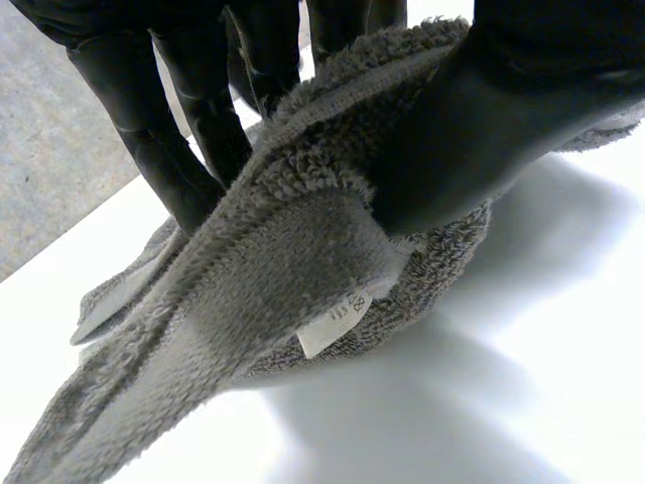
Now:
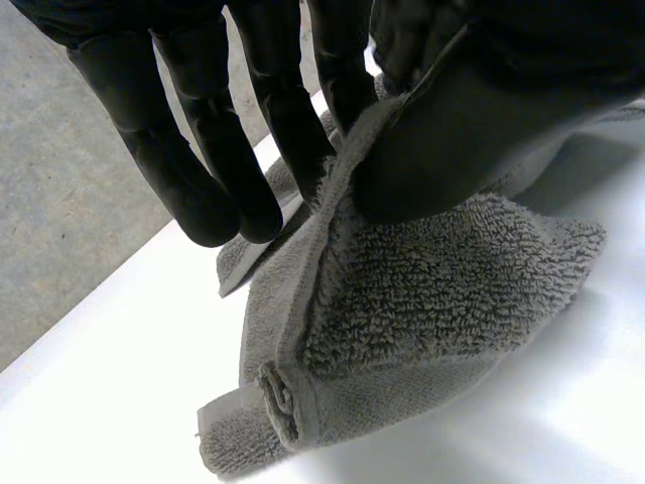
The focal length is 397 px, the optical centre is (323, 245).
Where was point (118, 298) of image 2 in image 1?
[82, 245]
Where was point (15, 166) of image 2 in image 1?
out of view
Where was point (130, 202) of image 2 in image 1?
[100, 149]
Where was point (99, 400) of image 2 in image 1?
[54, 340]
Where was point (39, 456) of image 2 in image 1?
out of view
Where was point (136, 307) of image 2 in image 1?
[100, 253]
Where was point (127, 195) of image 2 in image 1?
[97, 141]
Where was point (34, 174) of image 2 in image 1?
out of view
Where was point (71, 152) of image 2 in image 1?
[36, 91]
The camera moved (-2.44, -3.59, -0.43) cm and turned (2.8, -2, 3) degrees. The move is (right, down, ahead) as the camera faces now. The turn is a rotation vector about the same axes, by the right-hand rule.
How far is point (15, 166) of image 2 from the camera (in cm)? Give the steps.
Match in image 1: out of view, so can't triangulate
Depth ≈ 61.3 cm
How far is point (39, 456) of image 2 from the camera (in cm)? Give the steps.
Match in image 1: out of view, so can't triangulate
Depth ≈ 43.7 cm
